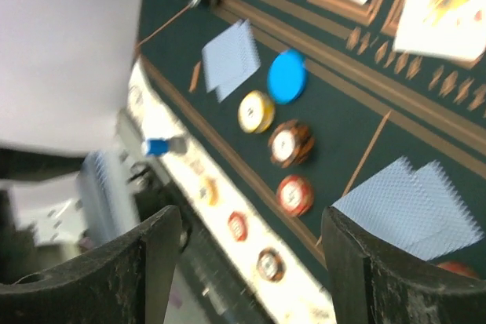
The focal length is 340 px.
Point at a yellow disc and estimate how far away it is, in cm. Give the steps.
Pixel: (256, 109)
Opposite edges: (241, 127), (269, 99)
Size in the image = sqrt((269 - 241)^2 + (127 - 99)^2) = 40 px
Real size ≈ 4.7 cm
Distance from the camera = focal length * real size / size in the image = 340 * 4.7 / 40 = 40.0 cm
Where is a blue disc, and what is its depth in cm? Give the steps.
Pixel: (286, 81)
Opposite edges: (287, 50), (287, 103)
Size in the image = 103 - 50 = 53 px
Real size ≈ 5.3 cm
Distance from the camera = focal length * real size / size in the image = 340 * 5.3 / 53 = 34.0 cm
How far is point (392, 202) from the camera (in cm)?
28.0
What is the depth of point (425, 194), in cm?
25.7
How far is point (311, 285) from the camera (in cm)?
36.4
